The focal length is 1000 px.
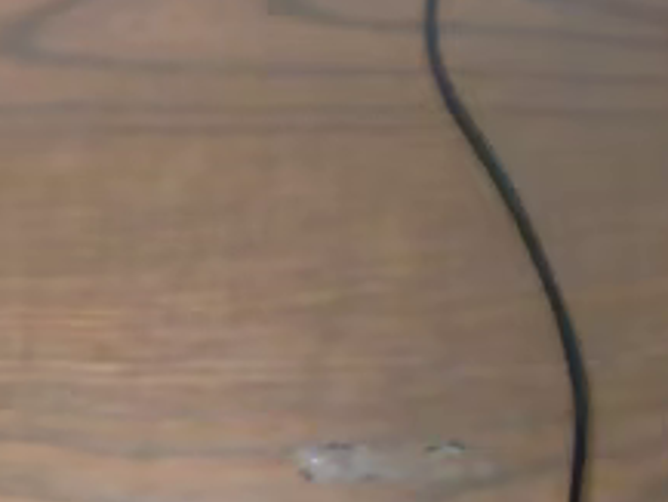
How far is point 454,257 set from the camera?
43.8 cm

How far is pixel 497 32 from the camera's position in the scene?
0.460 m

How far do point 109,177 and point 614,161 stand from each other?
225 millimetres

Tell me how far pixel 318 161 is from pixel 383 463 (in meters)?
0.137

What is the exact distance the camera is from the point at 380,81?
46.2 cm

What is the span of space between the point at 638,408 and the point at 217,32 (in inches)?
9.94

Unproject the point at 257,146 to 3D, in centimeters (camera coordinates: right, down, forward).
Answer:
(-3.6, -4.6, 46.2)

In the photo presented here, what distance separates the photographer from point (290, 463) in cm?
42.5

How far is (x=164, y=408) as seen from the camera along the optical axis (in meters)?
0.438

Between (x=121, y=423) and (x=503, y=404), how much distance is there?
0.549ft

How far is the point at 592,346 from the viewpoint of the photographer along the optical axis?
422 millimetres

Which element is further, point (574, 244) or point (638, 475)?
point (574, 244)

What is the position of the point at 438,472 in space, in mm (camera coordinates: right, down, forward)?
(44, 93, 417)

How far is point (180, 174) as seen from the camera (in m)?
0.464

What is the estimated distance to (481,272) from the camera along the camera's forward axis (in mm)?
435

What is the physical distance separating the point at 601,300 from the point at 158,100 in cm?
21.9

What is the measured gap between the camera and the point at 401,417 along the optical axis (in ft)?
1.391

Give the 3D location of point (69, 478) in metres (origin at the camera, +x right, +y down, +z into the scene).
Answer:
(-0.119, 0.103, 0.435)

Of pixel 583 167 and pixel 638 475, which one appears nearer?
pixel 638 475

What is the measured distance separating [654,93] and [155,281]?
0.230m
